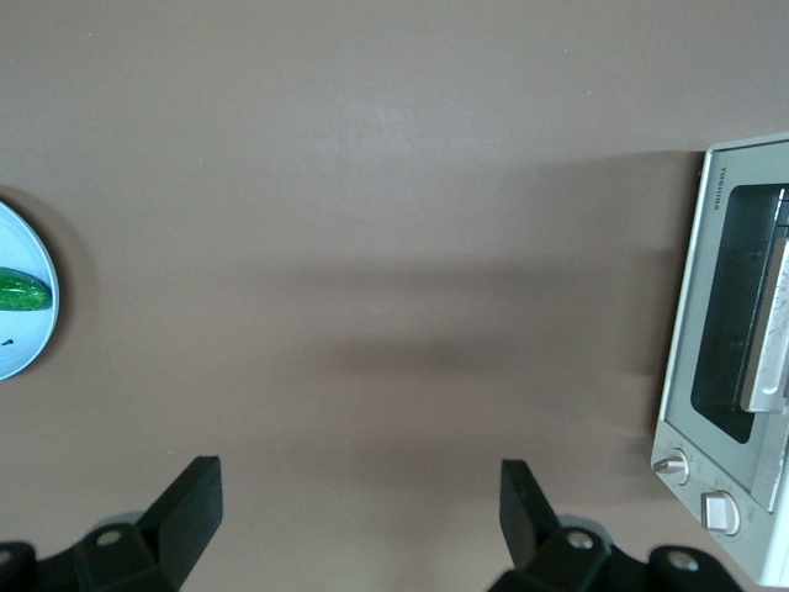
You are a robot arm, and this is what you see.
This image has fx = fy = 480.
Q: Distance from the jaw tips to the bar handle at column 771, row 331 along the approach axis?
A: Counting only the direction the gripper points, the bar handle at column 771, row 331 is ahead of the jaw tips by 19.9 cm.
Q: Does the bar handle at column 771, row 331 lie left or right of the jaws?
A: With respect to the fingers, the bar handle at column 771, row 331 is located on the right.
